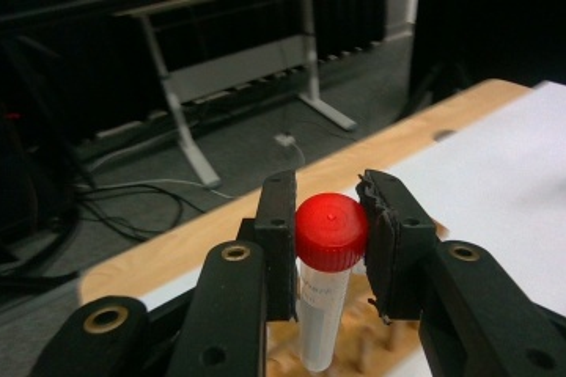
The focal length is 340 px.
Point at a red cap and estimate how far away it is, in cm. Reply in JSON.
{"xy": [330, 217], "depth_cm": 9.5}
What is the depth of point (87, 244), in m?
1.288
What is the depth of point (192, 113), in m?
1.952
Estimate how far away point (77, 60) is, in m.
1.676
